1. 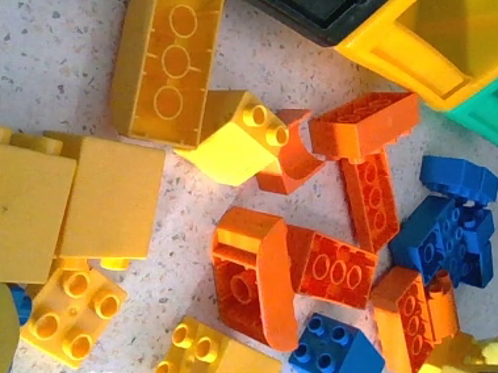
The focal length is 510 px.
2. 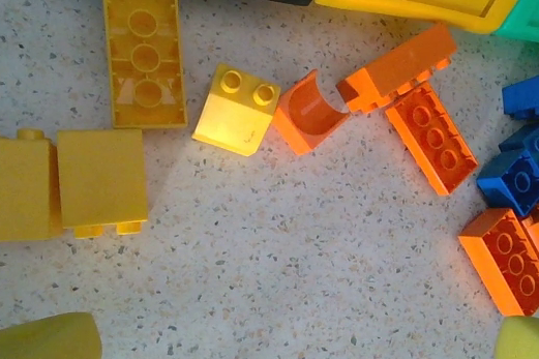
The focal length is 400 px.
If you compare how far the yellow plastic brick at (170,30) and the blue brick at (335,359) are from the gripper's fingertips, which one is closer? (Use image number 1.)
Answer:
the yellow plastic brick
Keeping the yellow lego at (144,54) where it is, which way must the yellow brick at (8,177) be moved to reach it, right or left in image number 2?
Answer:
right
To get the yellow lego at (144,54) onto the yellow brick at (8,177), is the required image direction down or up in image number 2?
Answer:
down
